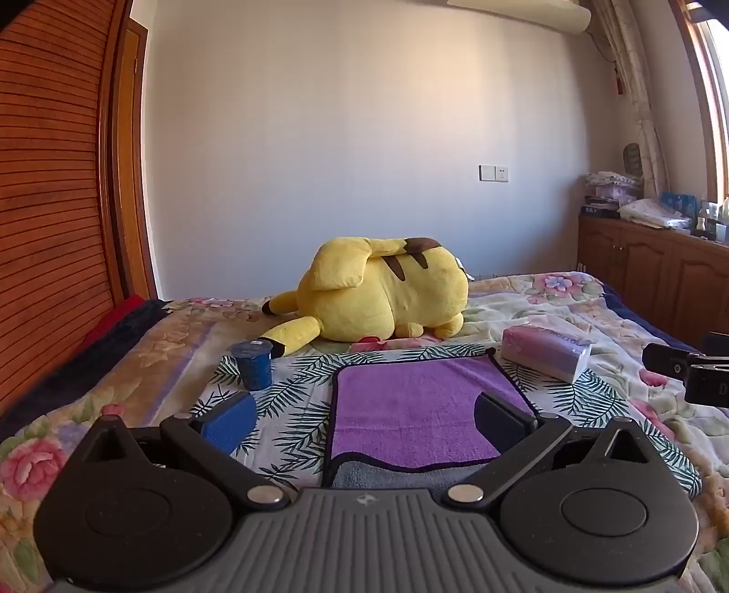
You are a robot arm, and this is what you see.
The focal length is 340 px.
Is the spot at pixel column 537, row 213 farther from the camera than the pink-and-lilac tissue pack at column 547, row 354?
Yes

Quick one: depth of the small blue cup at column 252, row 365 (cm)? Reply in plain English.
47.5 centimeters, roughly.

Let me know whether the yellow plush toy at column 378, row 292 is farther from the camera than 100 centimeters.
No

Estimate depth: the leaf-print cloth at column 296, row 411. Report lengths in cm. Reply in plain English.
Approximately 44.6 centimeters.

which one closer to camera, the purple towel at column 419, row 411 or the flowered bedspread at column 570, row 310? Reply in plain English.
The purple towel is closest.

